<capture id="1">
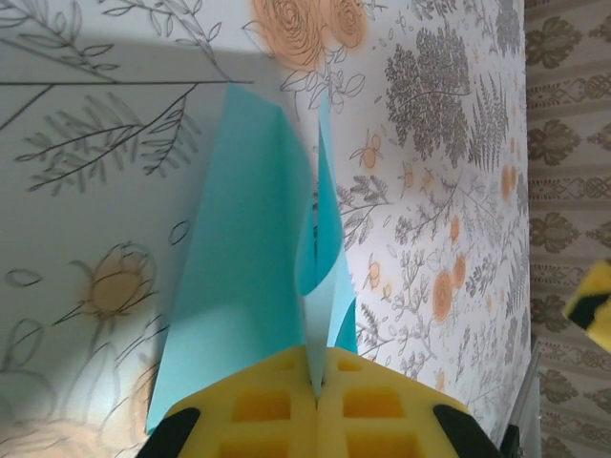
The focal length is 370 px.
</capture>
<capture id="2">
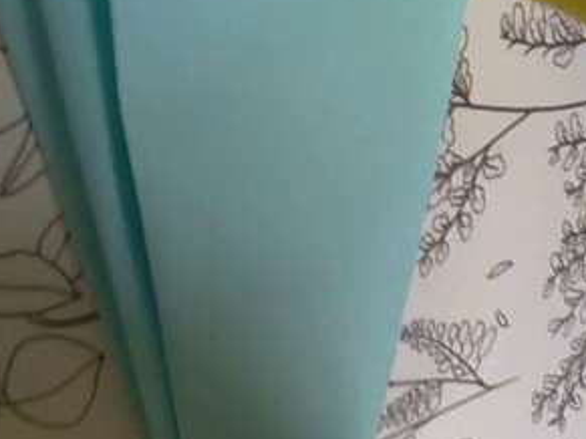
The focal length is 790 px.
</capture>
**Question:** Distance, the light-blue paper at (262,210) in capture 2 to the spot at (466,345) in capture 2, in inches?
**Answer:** 1.6 in

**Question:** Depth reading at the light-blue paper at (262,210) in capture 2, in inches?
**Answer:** 3.1 in

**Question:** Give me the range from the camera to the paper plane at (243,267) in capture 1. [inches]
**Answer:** 5.0 in

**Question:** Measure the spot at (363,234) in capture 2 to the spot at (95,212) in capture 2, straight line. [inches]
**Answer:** 1.2 in

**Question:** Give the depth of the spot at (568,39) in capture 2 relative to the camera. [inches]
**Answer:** 4.0 in

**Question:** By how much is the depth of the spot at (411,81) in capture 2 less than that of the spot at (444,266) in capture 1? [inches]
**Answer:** 7.8 in

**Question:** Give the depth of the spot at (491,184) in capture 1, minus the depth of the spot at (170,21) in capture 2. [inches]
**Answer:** 12.2 in

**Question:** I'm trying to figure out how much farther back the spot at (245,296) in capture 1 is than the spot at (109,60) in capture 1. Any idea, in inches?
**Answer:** 1.3 in

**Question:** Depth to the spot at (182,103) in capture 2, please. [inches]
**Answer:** 2.8 in

